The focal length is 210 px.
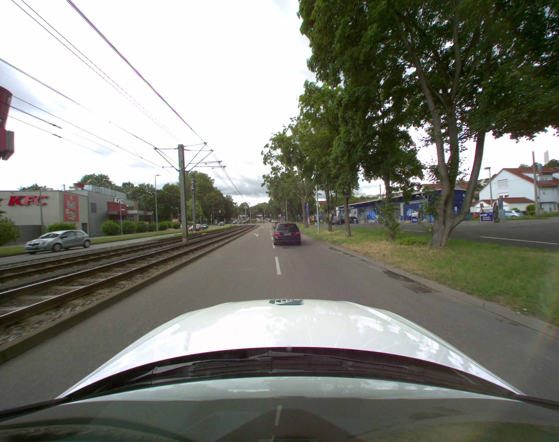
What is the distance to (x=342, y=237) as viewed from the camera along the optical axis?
13421 mm

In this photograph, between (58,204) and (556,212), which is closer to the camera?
(58,204)

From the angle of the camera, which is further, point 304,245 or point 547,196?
point 547,196

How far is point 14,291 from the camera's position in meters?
4.42

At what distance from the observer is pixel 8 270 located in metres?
7.14

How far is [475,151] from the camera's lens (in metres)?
6.61

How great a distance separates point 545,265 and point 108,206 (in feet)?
179

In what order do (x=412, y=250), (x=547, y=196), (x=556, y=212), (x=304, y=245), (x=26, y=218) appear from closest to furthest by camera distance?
(x=412, y=250) → (x=304, y=245) → (x=26, y=218) → (x=556, y=212) → (x=547, y=196)

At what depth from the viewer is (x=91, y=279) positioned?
5.84m

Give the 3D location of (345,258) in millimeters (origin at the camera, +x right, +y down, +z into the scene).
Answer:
(2433, 1518, 8234)

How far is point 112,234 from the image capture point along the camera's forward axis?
32043 millimetres

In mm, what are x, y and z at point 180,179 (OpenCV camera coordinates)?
(-7806, -3015, 15868)

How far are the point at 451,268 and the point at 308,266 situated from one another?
379cm

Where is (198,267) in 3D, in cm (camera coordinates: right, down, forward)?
(-295, 164, 726)

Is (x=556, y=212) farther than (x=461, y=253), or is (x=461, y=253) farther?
(x=556, y=212)

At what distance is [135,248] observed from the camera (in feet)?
45.6

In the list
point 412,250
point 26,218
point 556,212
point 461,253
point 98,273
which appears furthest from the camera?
point 556,212

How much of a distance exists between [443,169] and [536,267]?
11.3 ft

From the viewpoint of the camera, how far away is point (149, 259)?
354 inches

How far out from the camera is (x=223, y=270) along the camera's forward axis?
6.71 metres

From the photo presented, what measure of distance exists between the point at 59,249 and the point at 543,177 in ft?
232

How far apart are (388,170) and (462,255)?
16.5ft

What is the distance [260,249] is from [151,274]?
20.3ft
